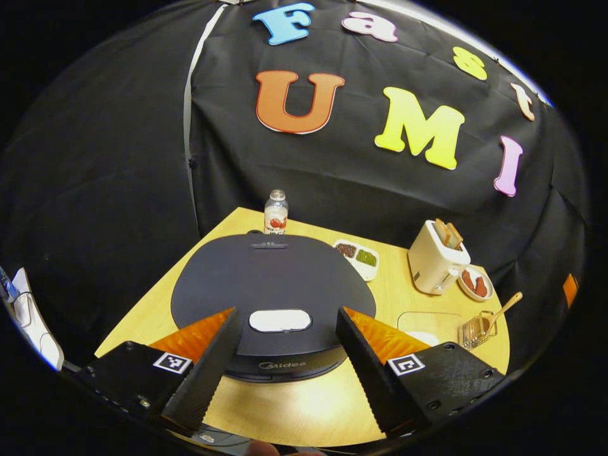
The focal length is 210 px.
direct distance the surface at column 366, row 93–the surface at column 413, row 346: 76 centimeters
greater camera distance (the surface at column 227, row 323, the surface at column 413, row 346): The surface at column 227, row 323
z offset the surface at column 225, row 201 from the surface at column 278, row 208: 32 centimeters
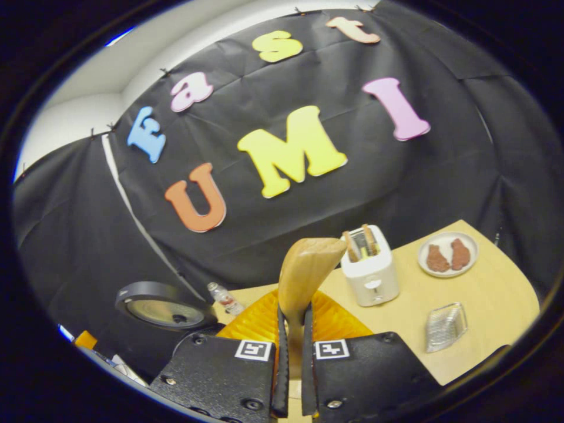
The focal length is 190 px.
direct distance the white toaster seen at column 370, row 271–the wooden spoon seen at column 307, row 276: 36 centimeters
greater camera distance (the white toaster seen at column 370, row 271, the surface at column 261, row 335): The white toaster seen at column 370, row 271
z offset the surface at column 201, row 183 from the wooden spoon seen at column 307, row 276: 68 centimeters
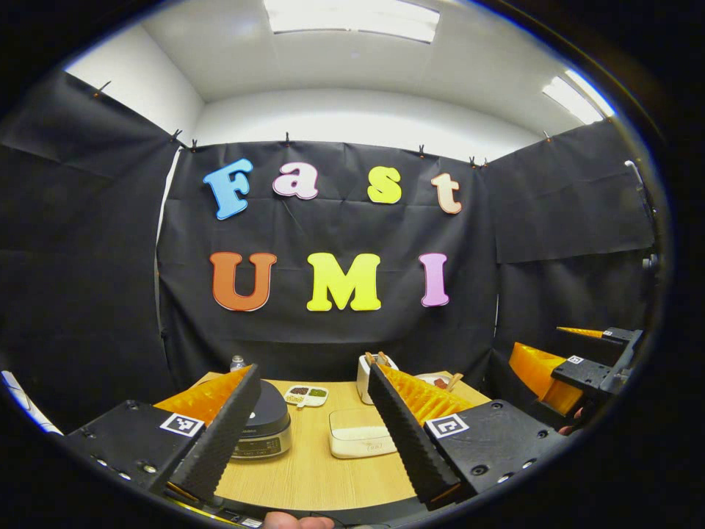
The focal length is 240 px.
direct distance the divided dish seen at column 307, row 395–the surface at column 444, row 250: 93 centimeters
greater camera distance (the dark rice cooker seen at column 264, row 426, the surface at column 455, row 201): The surface at column 455, row 201
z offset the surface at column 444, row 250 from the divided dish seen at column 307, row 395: 38 centimeters
